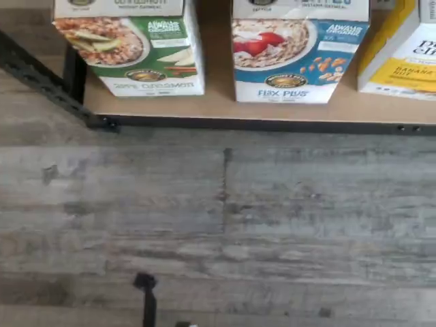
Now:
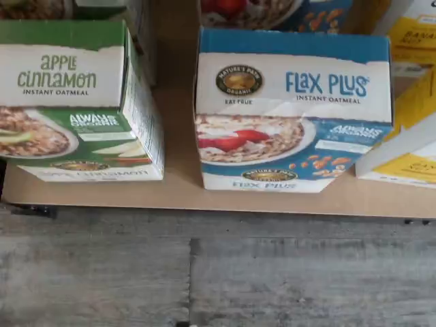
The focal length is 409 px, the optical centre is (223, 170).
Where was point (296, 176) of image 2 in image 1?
[306, 81]
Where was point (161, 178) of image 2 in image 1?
[202, 93]
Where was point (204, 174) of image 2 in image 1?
[236, 82]
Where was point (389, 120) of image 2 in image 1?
[366, 20]
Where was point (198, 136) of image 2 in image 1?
[233, 39]
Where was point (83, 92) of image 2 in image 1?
[157, 7]
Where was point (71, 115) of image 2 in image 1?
[150, 22]
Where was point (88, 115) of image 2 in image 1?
[161, 22]
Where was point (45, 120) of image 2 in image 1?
[132, 27]
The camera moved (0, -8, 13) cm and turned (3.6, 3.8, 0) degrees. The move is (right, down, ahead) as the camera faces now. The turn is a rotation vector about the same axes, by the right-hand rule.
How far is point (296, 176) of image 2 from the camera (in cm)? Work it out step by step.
Same point in image 1: (306, 81)
Lens distortion: small
Corrected for the turn = (306, 81) rotated by (-3.6, -3.8, 0) degrees = (277, 108)
Parallax in y = 108 - 176 = -68 px
Pixels from centre = 108 - 170 = -62 px
Depth = (focal length * move down - pixels from centre * move ahead) / parallax = (409 * (-8) - (-62) * 13) / (-68) = (-3272 - (-806)) / (-68) = -2466 / (-68) = 36.3 cm
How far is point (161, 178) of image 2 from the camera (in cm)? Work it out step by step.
Same point in image 1: (202, 93)
Lens distortion: small
Corrected for the turn = (202, 93) rotated by (-3.6, -3.8, 0) degrees = (175, 119)
Parallax in y = 119 - 178 = -59 px
Pixels from centre = 119 - 170 = -51 px
Depth = (focal length * move down - pixels from centre * move ahead) / parallax = (409 * (-8) - (-51) * 13) / (-59) = (-3272 - (-663)) / (-59) = -2609 / (-59) = 44.2 cm
